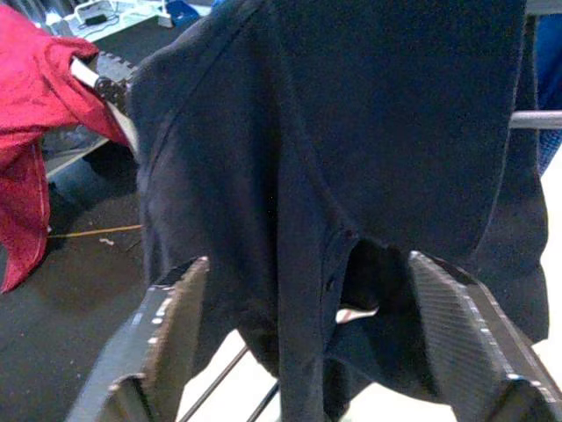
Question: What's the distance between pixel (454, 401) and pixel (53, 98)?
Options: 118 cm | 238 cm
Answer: 118 cm

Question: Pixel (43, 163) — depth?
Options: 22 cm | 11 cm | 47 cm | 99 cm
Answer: 99 cm

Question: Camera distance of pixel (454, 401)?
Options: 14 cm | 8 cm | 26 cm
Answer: 8 cm

